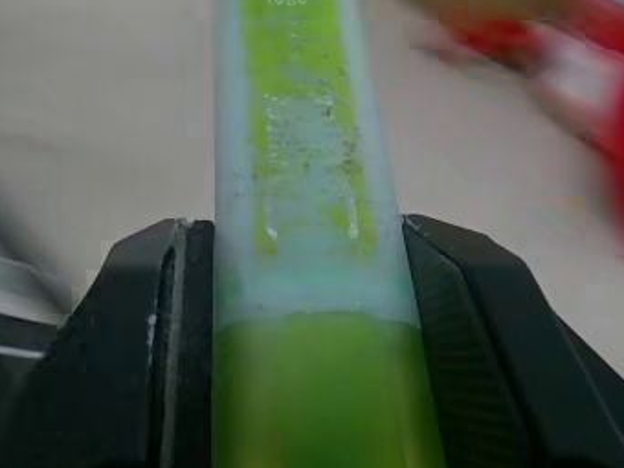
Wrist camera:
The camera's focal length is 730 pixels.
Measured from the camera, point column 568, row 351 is 2.8 inches away.
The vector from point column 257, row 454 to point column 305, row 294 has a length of 0.7 inches.
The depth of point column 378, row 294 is 3.2 inches.
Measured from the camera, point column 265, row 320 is 3.0 inches away.
